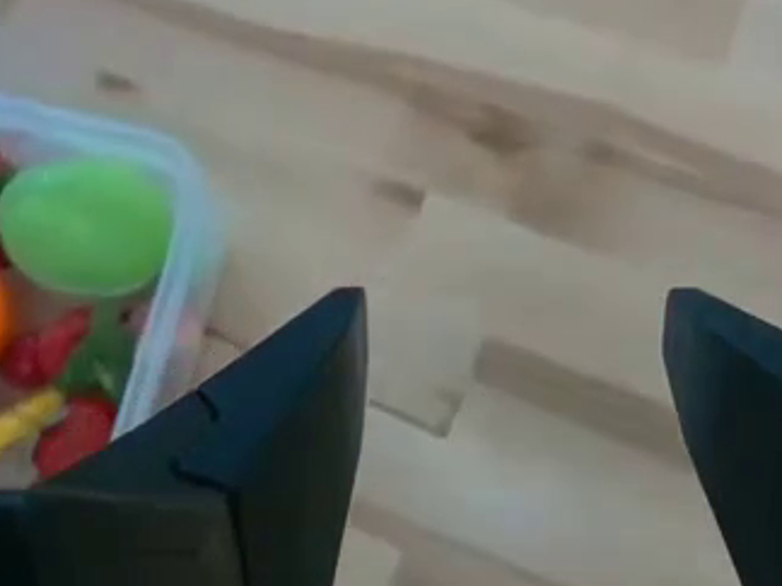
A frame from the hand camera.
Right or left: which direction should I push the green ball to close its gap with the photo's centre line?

right

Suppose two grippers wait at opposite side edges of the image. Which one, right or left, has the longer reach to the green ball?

right

